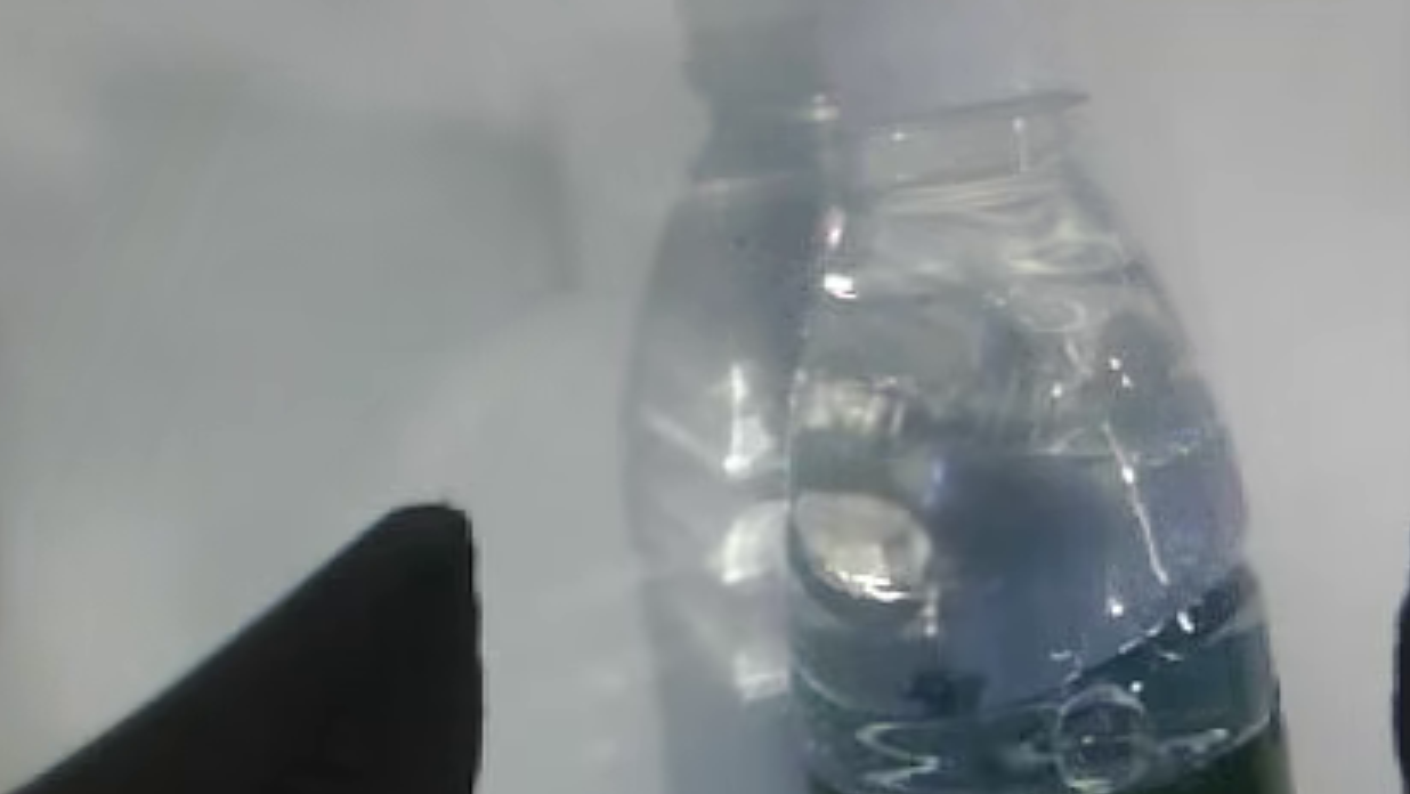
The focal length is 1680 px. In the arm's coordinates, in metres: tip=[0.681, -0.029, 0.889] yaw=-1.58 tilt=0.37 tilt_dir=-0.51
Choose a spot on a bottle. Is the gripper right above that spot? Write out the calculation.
Bottle: pixel (1035, 679)
Where the gripper would land: (777, 366)
Gap right in the picture ≈ 0.024 m
Gap up in the picture ≈ -0.028 m
Picture right, in the arm's axes = (cos(yaw), sin(yaw)) = (cos(-1.58), sin(-1.58)) = (-0.009, -1.000)
Picture up, in the arm's axes = (-sin(yaw), cos(yaw)) = (1.000, -0.009)
Move = gap right × picture right + gap up × picture up = 0.024 × (-0.009, -1.000) + (-0.028) × (1.000, -0.009) = (-0.028, -0.024) m
Target = tip + move = (0.681, -0.029) + (-0.028, -0.024) = (0.653, -0.053) m
Distance to move = √((-0.028)² + (-0.024)²) = 0.037 m
Lined up (within 0.02 m)? 0.037 ≥ 0.02, so no
